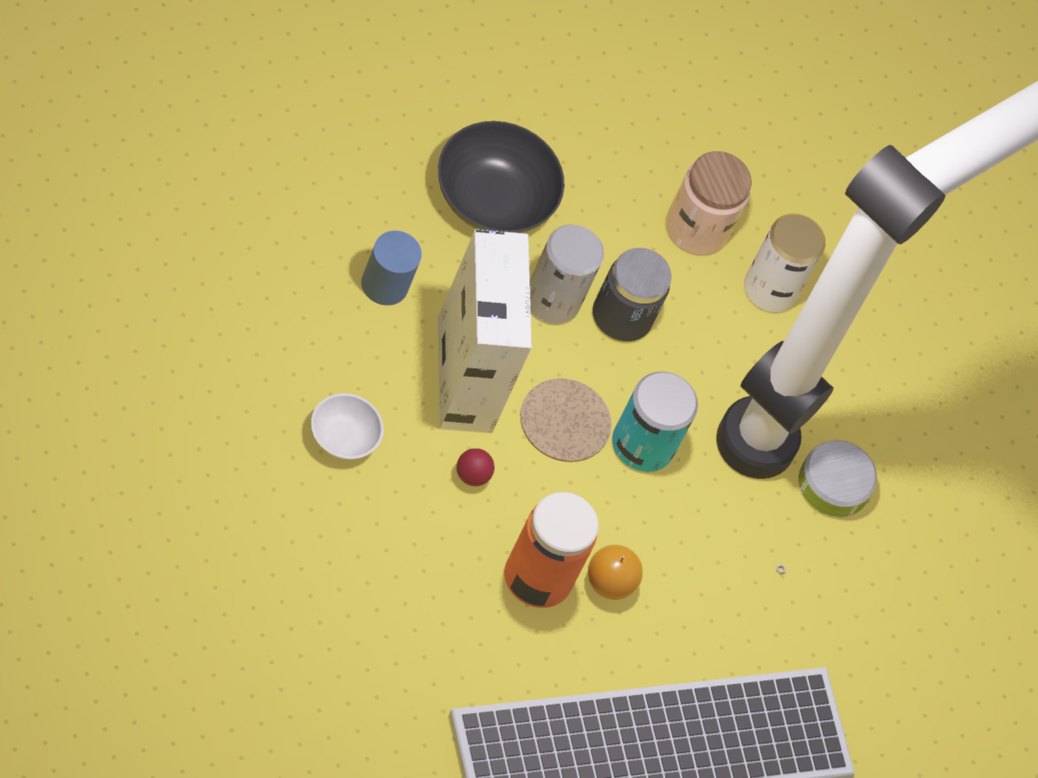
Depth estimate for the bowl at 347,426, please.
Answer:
5.21 m
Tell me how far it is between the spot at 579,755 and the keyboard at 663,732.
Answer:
0.10 m
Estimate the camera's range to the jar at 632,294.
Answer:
5.26 m
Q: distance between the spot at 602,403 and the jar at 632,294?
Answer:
0.13 m
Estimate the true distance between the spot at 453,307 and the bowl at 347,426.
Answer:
0.18 m
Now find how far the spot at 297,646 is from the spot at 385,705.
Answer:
0.12 m
